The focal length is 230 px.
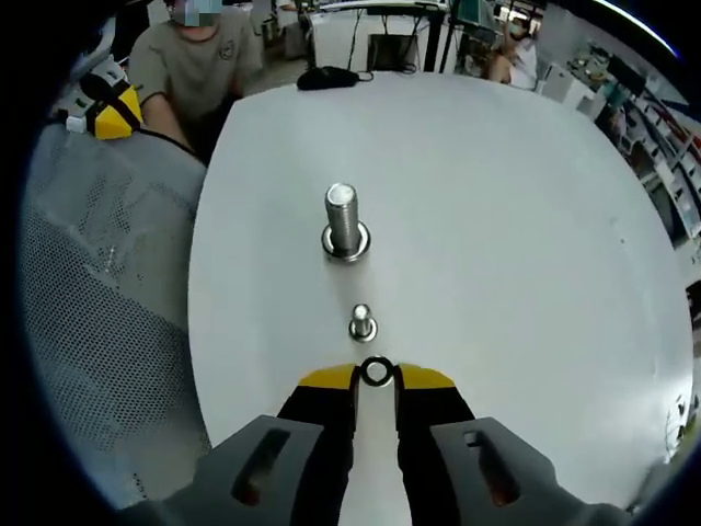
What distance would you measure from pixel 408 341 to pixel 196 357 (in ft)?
0.598

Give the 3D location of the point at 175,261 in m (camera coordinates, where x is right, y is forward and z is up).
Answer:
(-0.208, 0.191, 0.002)

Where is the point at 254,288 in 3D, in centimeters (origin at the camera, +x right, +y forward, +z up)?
(-9.3, 17.8, -2.1)

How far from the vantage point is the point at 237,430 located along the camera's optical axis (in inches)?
5.07

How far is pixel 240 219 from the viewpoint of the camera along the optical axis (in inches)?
8.17

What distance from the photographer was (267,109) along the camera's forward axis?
0.305 m

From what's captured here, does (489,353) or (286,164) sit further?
(286,164)

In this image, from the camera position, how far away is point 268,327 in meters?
0.166

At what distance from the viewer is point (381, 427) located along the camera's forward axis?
13.7 cm

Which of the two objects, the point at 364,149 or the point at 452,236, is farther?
the point at 364,149

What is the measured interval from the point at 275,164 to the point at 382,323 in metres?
0.211

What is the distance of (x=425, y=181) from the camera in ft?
0.743

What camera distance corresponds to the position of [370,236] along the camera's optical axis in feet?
0.592

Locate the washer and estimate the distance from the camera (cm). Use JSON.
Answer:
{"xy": [376, 372], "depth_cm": 15.0}

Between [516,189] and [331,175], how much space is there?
0.724 feet

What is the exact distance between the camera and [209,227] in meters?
0.205

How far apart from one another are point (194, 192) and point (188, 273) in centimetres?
12.2
